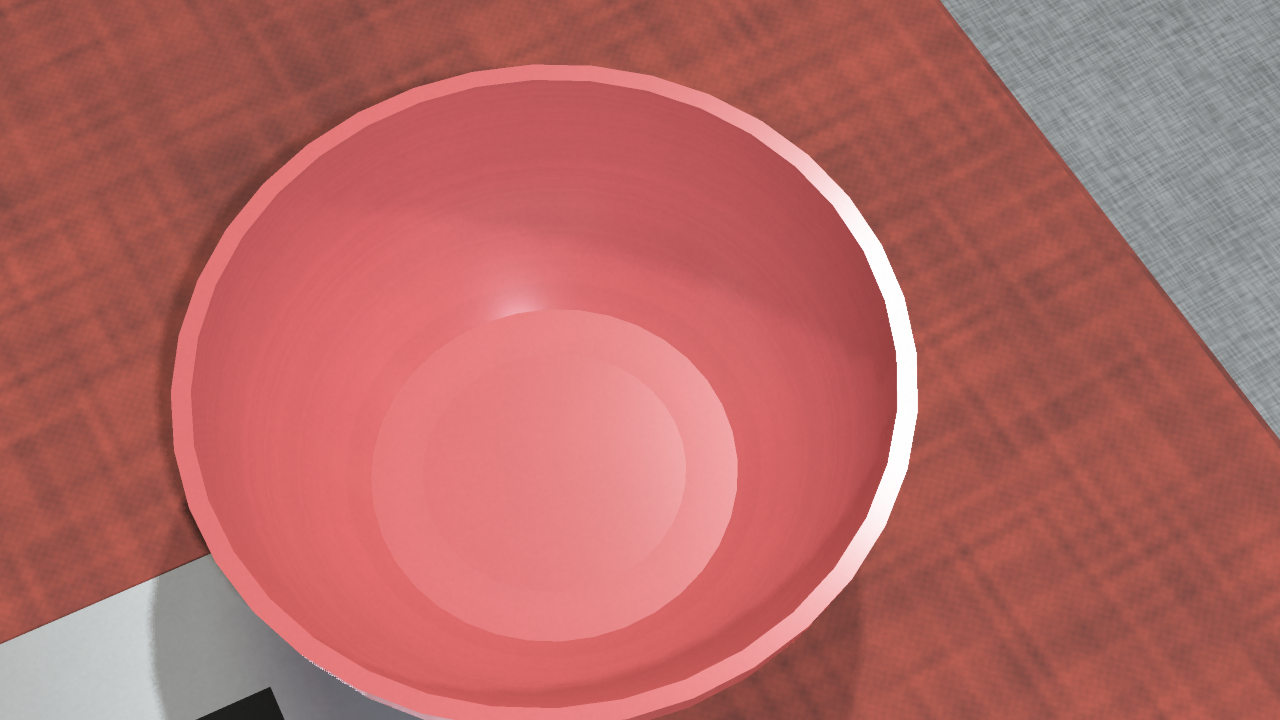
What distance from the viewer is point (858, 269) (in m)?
0.38

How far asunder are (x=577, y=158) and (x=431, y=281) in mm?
32

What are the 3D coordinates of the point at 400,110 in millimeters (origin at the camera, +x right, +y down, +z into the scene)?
(-38, -40, 385)

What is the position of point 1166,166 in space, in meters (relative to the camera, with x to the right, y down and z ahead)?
(0.261, -0.096, 1.195)

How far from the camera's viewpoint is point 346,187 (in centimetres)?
38.9

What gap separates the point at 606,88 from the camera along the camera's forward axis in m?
0.39

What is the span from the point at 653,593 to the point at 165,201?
116 millimetres

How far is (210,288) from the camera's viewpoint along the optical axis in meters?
0.37

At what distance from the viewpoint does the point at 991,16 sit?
1238 mm

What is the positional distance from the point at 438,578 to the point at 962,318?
0.331ft

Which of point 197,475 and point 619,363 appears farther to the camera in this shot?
point 619,363

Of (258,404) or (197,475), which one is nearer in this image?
(197,475)

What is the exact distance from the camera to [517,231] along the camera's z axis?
0.40 metres

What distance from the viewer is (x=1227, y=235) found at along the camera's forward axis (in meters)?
1.18

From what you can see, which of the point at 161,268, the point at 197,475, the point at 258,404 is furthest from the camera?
the point at 161,268

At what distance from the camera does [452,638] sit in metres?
0.38

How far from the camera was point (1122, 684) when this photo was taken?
0.38 meters

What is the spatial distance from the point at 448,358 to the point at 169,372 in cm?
4.9

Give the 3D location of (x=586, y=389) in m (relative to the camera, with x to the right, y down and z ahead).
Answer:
(-0.009, 0.005, 0.400)

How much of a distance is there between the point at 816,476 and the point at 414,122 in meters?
0.09

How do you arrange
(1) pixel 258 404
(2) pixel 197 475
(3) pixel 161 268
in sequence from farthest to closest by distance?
(3) pixel 161 268, (1) pixel 258 404, (2) pixel 197 475

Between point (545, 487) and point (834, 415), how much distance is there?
0.160 feet

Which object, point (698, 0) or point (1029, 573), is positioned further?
point (698, 0)
